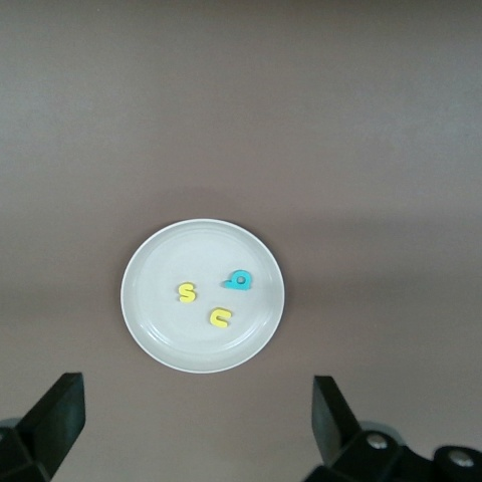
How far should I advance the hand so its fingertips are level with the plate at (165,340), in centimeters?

About 32.5 cm.

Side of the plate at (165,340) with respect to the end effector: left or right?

Left.

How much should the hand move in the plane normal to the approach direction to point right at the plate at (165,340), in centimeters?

Left 6.6 cm / down 10.4 cm.

